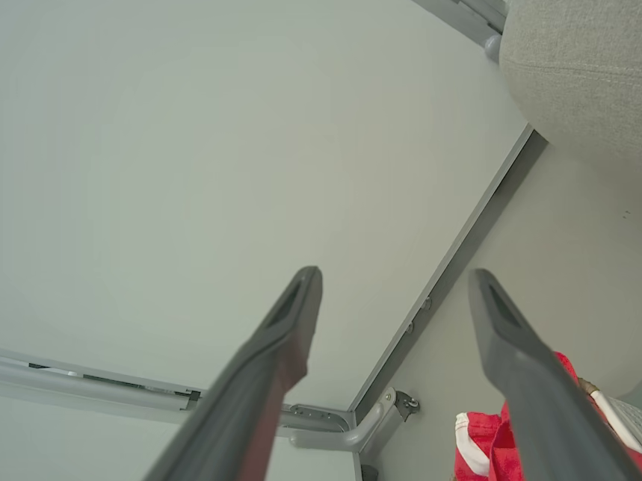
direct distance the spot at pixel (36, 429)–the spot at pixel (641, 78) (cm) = 99.9
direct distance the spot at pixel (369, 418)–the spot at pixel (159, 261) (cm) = 59.0
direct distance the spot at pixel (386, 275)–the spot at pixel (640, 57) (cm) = 65.6
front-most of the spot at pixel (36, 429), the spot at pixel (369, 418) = spot at pixel (36, 429)
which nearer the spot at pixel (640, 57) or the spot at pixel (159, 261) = spot at pixel (640, 57)
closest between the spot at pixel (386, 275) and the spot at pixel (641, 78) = spot at pixel (641, 78)
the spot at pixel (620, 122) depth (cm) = 22.6
